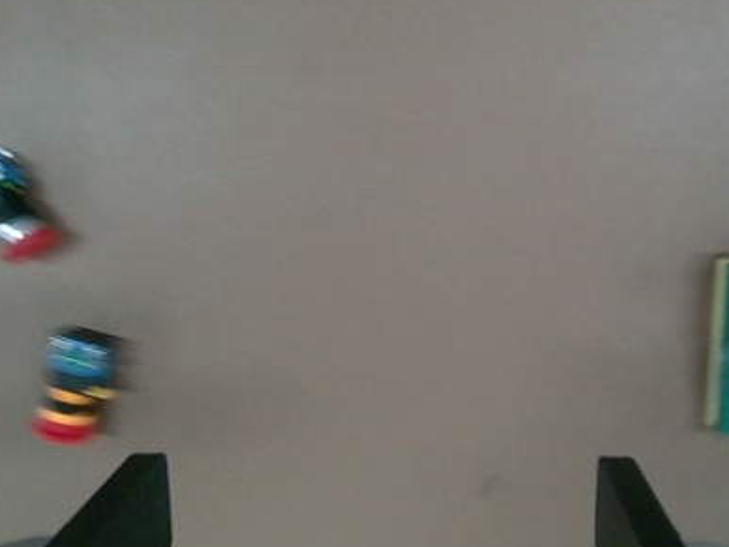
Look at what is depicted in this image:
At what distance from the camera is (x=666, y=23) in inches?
18.80

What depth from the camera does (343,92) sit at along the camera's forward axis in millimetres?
505

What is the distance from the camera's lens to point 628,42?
18.97 inches

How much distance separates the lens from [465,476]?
0.538m

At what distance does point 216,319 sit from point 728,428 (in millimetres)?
367

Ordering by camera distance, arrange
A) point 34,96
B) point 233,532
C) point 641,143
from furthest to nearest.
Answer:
point 233,532
point 34,96
point 641,143

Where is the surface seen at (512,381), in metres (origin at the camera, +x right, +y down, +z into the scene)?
(0.108, 0.078, 0.524)

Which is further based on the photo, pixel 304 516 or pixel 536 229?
pixel 304 516

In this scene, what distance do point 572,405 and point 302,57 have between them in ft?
1.033

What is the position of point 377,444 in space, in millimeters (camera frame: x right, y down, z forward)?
(11, 124, 541)

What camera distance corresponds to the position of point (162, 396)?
550mm

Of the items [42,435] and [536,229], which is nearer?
[536,229]

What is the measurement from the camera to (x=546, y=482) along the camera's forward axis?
534 millimetres

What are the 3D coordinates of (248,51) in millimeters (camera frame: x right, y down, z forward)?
(-81, -155, 506)

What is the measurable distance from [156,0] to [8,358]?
0.280 metres

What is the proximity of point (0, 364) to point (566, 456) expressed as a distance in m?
0.418

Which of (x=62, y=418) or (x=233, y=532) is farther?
(x=233, y=532)

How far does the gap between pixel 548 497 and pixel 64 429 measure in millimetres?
346

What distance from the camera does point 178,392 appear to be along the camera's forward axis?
0.548m

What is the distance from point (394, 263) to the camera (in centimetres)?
51.9

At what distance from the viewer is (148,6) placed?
507 millimetres

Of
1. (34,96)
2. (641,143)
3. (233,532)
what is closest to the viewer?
(641,143)

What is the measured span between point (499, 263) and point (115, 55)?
1.008 feet
